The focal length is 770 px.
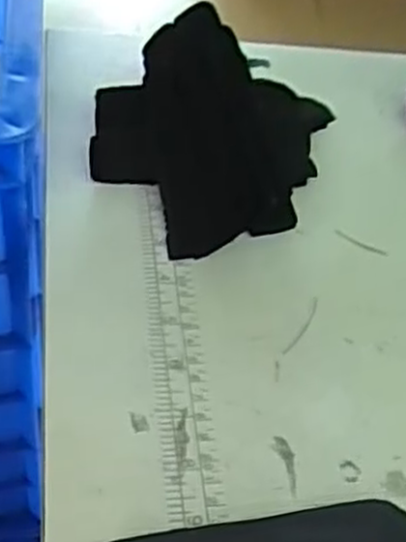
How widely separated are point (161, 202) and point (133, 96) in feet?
0.23

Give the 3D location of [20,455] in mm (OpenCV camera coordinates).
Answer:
(-134, 135, 560)

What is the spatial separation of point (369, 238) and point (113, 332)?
0.485 feet

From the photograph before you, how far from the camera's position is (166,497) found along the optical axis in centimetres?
29.0

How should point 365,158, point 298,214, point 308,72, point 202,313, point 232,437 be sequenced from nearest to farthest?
point 232,437, point 202,313, point 298,214, point 365,158, point 308,72

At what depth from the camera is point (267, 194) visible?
401 millimetres

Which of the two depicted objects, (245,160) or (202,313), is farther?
(245,160)

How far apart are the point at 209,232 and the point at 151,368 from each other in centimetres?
8.5

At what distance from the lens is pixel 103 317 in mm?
359

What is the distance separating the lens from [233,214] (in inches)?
15.45

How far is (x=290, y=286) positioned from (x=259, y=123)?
4.13 inches

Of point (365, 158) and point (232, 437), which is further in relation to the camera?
point (365, 158)

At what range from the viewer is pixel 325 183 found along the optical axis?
43.5cm

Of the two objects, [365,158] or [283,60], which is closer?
[365,158]

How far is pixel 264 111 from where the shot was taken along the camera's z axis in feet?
1.47

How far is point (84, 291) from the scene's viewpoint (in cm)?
37.6

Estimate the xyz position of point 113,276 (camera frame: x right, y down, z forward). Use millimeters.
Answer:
(-43, 3, 380)

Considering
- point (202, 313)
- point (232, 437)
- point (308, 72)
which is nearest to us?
point (232, 437)

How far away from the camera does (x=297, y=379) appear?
1.115 ft

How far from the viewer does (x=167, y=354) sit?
0.34 meters

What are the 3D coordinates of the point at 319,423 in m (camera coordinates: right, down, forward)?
(0.050, 0.065, 0.324)

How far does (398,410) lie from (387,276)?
82mm

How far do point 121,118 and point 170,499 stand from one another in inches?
8.85
